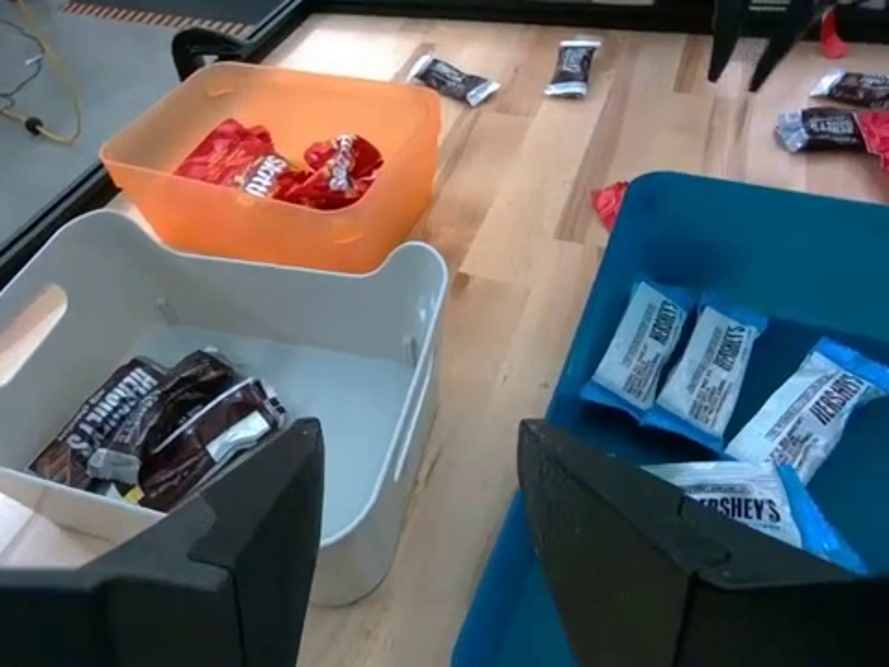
### How far ahead along the tool axis is the blue tray at (838, 265) from the TCP?
around 168 millimetres

### Is the blue tray at (838, 265) leftward or rightward of the gripper?
right

